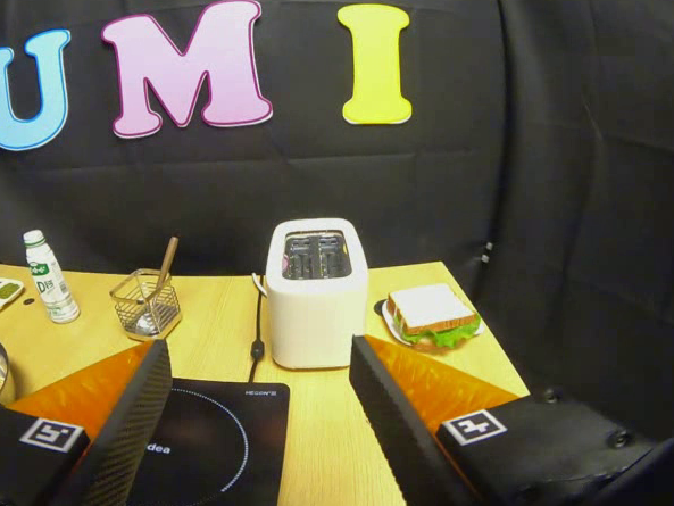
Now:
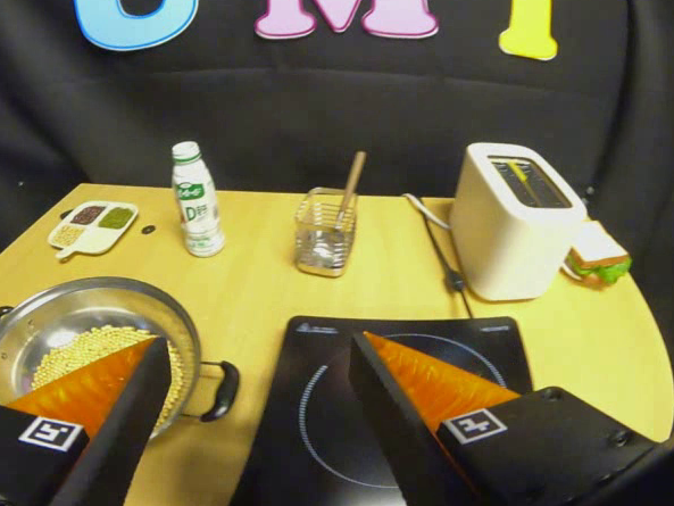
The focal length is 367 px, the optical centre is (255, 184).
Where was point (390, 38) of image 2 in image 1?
[229, 127]
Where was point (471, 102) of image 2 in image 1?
[320, 178]
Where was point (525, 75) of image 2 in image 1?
[378, 142]
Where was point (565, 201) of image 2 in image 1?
[348, 270]
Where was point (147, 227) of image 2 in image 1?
[28, 299]
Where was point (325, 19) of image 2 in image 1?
[169, 116]
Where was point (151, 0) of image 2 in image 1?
[33, 105]
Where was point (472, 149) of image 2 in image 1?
[279, 228]
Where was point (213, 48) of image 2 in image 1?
[82, 148]
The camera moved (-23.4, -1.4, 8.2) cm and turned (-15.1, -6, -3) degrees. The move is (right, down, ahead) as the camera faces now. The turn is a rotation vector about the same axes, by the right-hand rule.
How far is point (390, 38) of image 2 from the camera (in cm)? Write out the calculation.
Same point in image 1: (229, 127)
Lens distortion: too large to triangulate
Estimated depth ≈ 63.9 cm
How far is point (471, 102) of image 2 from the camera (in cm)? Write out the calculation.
Same point in image 1: (320, 178)
Lens distortion: too large to triangulate
Estimated depth ≈ 67.4 cm
